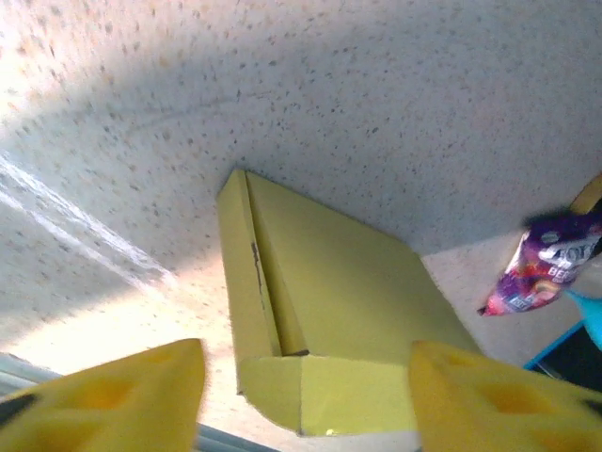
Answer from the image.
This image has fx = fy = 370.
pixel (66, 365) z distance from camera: 27 cm
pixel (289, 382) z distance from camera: 15 cm
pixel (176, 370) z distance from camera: 8 cm
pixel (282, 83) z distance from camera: 22 cm
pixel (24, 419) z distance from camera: 6 cm
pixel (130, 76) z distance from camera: 19 cm
